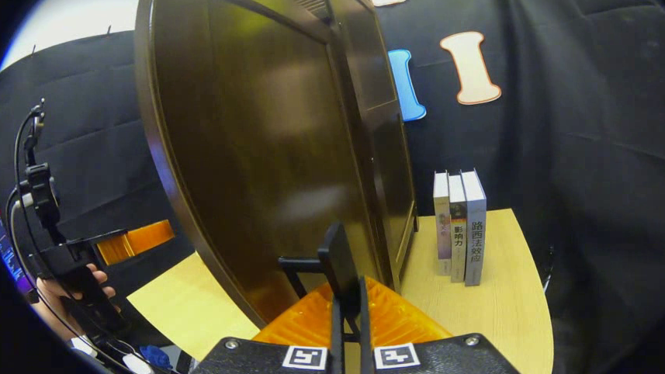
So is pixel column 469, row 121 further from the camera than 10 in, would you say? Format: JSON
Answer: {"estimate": false}
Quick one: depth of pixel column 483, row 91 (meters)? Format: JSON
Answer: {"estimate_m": 0.163}
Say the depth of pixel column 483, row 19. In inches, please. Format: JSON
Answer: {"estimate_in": 5.4}
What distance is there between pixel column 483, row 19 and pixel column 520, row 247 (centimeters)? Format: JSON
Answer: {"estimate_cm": 20.8}
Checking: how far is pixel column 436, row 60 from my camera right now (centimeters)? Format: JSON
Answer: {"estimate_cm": 17.3}
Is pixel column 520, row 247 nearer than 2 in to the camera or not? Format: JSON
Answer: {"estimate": false}
